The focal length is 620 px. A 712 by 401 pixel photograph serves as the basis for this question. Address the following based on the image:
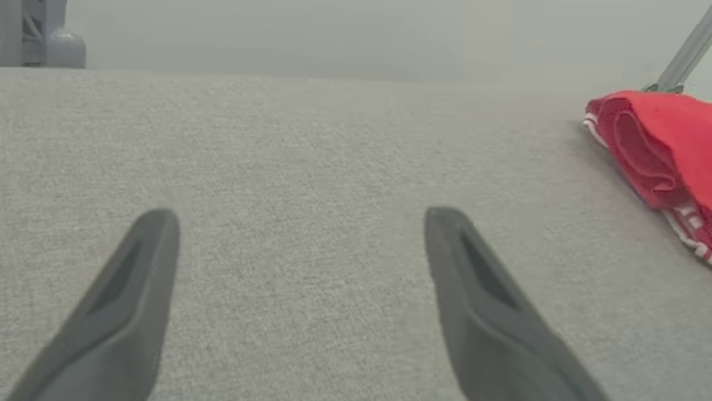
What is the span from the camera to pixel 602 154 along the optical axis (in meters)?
0.465

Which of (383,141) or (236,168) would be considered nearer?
(236,168)

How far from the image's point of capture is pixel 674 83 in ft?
3.577

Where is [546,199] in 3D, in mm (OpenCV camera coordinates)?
(111, -1, 379)

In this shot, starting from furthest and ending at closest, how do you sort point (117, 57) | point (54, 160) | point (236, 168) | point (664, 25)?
point (664, 25) > point (117, 57) > point (236, 168) > point (54, 160)

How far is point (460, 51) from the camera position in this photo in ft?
2.751

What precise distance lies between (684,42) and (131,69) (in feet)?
2.910

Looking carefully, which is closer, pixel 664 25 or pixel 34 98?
pixel 34 98

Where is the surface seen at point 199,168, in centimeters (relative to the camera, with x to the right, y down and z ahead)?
(-7.6, -1.5, 29.6)

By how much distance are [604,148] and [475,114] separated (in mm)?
101

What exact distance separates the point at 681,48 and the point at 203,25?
815 mm

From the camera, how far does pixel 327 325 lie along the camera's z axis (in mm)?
245

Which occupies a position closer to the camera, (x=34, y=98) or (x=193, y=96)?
(x=34, y=98)

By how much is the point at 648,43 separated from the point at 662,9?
0.062 meters

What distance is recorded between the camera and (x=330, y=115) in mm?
380

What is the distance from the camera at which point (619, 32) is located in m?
0.957

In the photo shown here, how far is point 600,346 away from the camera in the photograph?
0.290 metres

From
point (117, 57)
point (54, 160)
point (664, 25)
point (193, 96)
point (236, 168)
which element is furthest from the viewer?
point (664, 25)

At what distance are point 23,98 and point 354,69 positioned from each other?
0.524 metres

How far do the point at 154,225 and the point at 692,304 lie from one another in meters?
0.323

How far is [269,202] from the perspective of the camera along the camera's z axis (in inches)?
11.47

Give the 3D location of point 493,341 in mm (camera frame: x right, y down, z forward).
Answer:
(17, 17, 82)

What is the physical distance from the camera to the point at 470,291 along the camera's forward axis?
3.49 inches
